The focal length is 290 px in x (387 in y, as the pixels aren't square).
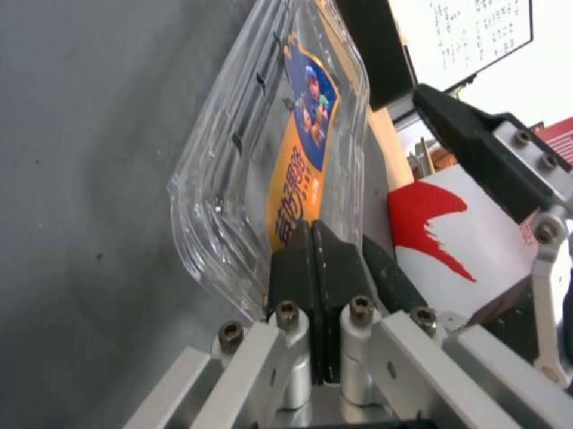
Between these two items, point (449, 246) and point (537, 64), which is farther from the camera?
point (537, 64)

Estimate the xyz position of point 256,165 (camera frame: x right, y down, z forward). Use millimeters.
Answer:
(-15, -22, 158)

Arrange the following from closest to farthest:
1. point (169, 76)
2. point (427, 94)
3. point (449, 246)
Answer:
point (169, 76) → point (427, 94) → point (449, 246)

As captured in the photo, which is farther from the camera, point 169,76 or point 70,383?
point 169,76

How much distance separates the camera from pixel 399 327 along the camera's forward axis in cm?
7.9

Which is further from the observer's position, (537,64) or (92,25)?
(537,64)

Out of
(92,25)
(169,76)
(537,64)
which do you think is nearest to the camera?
(92,25)

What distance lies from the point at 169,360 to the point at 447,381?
8.4cm

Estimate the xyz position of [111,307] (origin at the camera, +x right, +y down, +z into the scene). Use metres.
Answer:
(-0.052, 0.020, 0.088)

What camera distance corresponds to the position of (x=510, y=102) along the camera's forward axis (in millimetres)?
2612

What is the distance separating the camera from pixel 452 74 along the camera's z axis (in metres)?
2.62

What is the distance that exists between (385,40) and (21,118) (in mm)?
516

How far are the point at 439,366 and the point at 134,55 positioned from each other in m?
0.13

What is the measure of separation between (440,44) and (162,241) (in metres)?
3.00

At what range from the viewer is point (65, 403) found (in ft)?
0.24

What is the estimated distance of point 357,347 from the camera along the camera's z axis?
0.09 metres

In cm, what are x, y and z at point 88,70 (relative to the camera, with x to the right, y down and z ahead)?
(-6.7, -3.9, 9.8)

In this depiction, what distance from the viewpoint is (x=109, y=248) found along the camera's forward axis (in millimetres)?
91

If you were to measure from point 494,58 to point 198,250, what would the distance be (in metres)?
3.14

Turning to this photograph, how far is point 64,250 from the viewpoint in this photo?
0.08 metres

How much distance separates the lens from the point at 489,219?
33.1cm

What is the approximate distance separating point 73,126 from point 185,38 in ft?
0.24

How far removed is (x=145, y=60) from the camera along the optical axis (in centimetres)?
12.0
